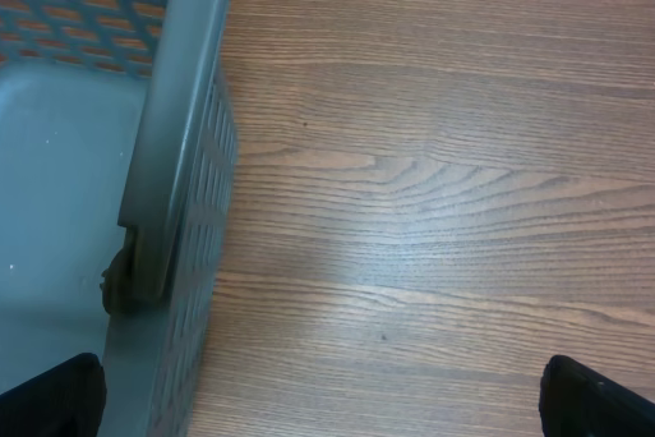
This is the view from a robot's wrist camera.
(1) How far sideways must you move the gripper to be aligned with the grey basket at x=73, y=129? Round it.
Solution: Left by 23 cm.
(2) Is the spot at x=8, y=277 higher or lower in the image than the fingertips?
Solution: Higher.
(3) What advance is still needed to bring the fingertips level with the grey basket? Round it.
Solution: 32 cm.
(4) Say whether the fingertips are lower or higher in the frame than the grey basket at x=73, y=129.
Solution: Lower.
